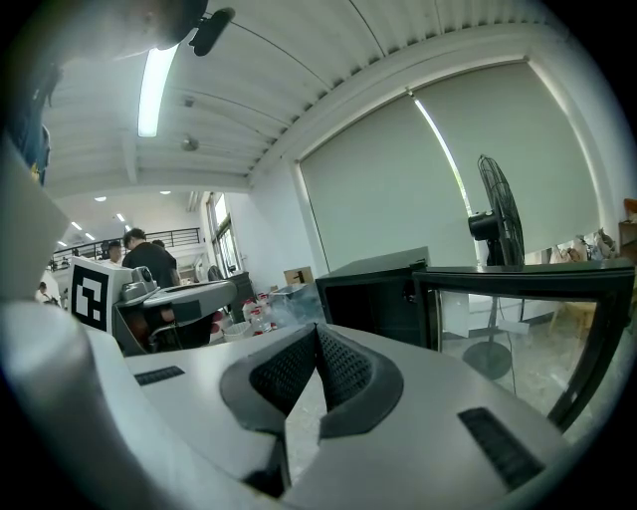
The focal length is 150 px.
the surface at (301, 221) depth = 208cm
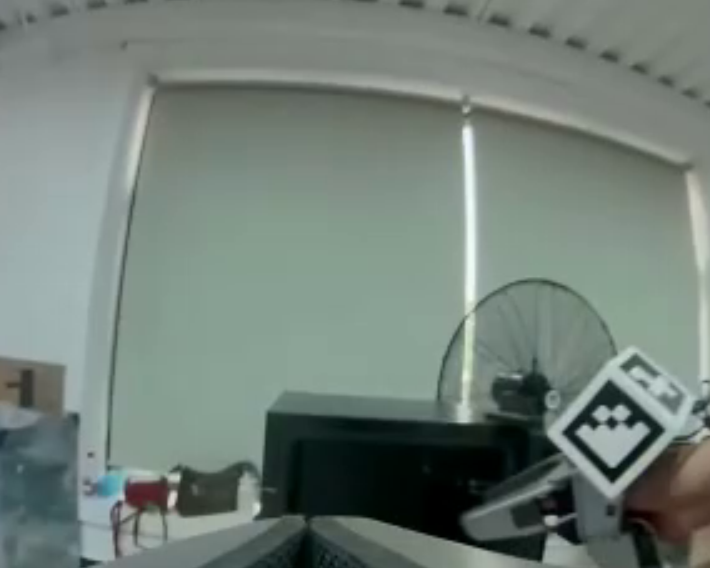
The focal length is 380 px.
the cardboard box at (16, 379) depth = 129cm
